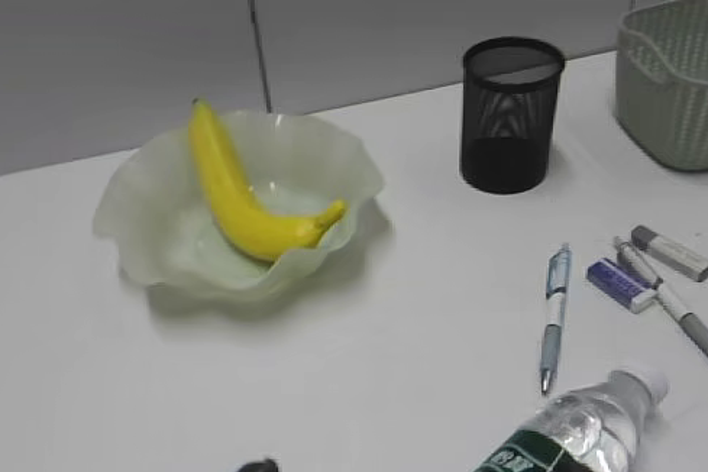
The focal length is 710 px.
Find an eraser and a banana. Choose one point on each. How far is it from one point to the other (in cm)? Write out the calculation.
Eraser: at (604, 274), depth ≈ 52.1 cm
Banana: at (262, 235), depth ≈ 53.8 cm
Difference across the image ≈ 25.5 cm
Depth difference = 53.8 - 52.1 = 1.7 cm
Total distance = √(difference across the image² + depth difference²) = √(25.5² + 1.7²) = 25.6 cm
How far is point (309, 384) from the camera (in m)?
0.473
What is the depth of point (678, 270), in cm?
53.4
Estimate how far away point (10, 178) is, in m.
0.654
